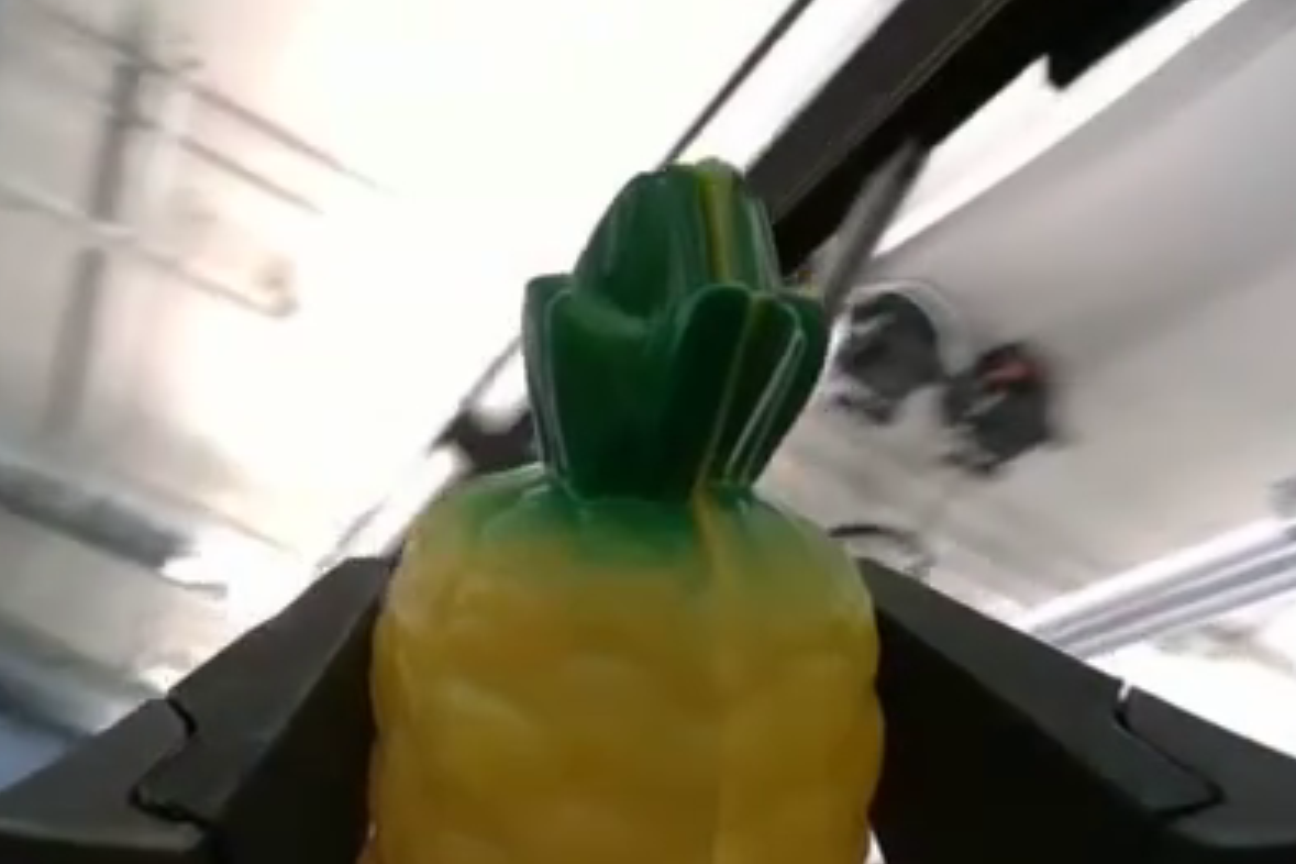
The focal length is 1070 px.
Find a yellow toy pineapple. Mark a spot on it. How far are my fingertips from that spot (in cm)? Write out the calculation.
Where the fingertips would meet: pixel (614, 620), depth ~ 11.0 cm
Yellow toy pineapple: pixel (621, 783), depth ~ 8.1 cm
Forward = object depth - fingertip depth = 8.1 - 11.0 = -2.9 cm
Right of the fingertips ~ -0.2 cm
Down from the fingertips ~ 0.7 cm
Total distance = sqrt(forward**2 + right**2 + down**2) = sqrt((-2.9)**2 + (-0.2)**2 + 0.7**2) = 3.0 cm
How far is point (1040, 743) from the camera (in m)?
0.070
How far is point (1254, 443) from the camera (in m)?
2.475
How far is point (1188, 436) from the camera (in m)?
2.523
